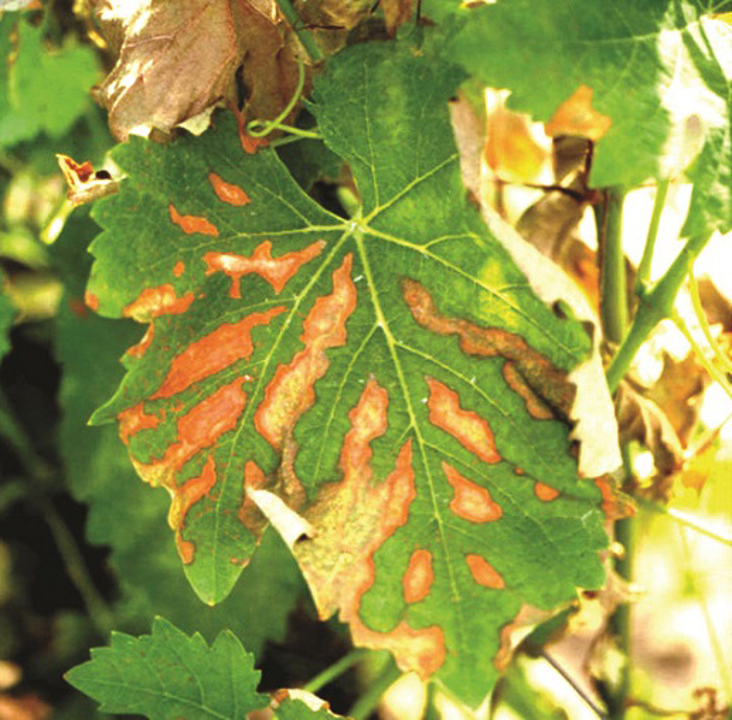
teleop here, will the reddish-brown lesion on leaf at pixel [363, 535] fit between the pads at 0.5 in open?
no
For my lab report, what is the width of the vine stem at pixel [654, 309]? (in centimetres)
0.8 cm
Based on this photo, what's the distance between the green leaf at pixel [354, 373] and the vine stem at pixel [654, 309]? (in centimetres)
7.5 cm
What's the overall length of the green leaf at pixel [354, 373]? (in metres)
0.141 m
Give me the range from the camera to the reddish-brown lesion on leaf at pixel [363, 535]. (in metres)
0.334 m
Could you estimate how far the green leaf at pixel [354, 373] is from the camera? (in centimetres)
33.7 cm
